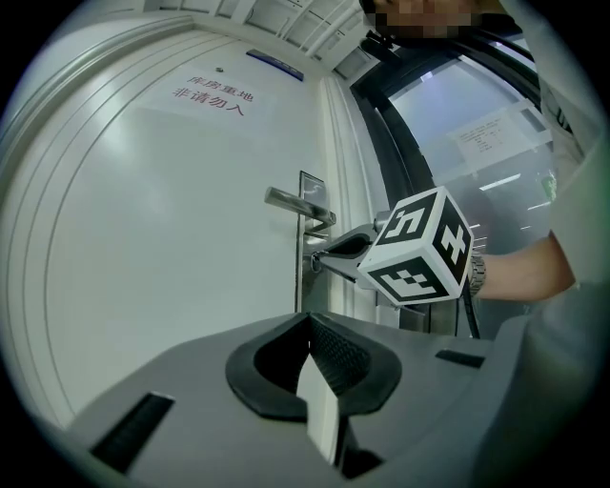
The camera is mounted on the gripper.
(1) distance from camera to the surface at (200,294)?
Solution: From where the picture was taken, the surface at (200,294) is about 15.5 centimetres away.
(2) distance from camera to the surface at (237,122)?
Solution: From where the picture was taken, the surface at (237,122) is about 22.7 centimetres away.
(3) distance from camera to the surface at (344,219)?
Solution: From where the picture was taken, the surface at (344,219) is about 31.6 centimetres away.
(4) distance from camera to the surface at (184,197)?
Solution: From where the picture was taken, the surface at (184,197) is about 16.1 centimetres away.
